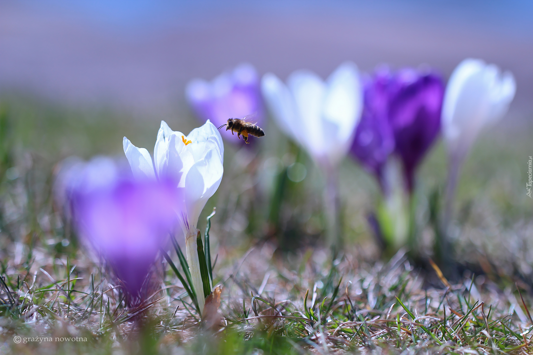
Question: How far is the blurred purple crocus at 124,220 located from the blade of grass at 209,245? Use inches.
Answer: 1.6 in

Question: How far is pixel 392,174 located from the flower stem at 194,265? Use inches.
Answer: 5.8 in

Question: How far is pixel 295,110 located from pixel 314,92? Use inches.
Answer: 0.5 in

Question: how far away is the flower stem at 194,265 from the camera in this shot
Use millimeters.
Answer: 206 mm

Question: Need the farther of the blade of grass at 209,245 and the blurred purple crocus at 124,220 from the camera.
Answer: the blade of grass

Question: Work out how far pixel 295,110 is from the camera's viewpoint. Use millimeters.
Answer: 294 mm

